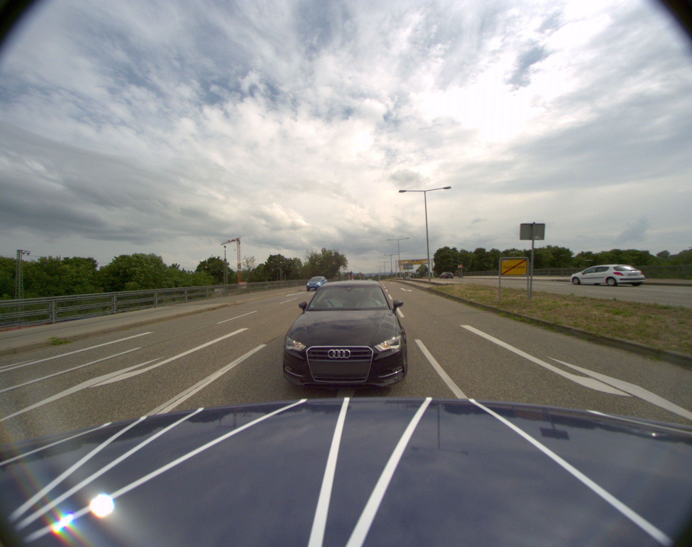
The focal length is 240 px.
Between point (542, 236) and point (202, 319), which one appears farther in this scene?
point (202, 319)

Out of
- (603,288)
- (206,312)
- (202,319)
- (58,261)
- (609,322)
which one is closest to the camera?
(609,322)

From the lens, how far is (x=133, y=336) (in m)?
8.16

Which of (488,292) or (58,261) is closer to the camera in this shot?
(488,292)

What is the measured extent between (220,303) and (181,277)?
66.4m

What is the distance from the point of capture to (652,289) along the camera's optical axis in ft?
46.8

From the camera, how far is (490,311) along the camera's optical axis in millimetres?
8855

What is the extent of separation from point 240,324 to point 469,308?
364 inches

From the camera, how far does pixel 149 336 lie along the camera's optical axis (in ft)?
26.2

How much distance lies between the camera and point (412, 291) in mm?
20498

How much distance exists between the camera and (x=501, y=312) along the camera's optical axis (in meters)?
8.54

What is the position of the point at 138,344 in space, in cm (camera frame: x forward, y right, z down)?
(696, -598, 195)

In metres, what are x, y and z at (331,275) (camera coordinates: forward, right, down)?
(71.65, -4.50, -0.29)

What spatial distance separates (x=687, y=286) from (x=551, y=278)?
44.0ft

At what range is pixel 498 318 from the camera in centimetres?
842

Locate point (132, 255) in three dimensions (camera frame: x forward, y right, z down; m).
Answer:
(66.08, -58.44, -5.70)

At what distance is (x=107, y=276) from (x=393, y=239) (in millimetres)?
75957

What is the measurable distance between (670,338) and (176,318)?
15.3 meters

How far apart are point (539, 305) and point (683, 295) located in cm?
846

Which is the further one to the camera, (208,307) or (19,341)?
(208,307)

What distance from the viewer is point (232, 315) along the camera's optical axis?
11.6m

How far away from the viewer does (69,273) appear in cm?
6081

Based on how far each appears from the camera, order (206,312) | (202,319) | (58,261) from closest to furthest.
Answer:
(202,319) < (206,312) < (58,261)
